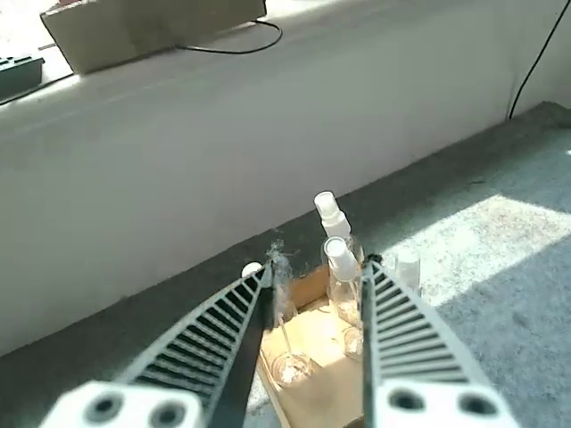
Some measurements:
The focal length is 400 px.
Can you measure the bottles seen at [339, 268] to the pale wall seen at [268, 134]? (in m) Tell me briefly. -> Roughly 0.228 m in a straight line.
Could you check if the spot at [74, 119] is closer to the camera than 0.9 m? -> Yep
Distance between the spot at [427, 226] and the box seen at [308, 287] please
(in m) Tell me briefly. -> Just about 0.183 m.
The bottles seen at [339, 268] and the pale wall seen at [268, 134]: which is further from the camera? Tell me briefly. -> The pale wall.
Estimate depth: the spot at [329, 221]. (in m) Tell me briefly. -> It's about 0.363 m away.
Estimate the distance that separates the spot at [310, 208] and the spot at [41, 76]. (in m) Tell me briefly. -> approx 0.358 m
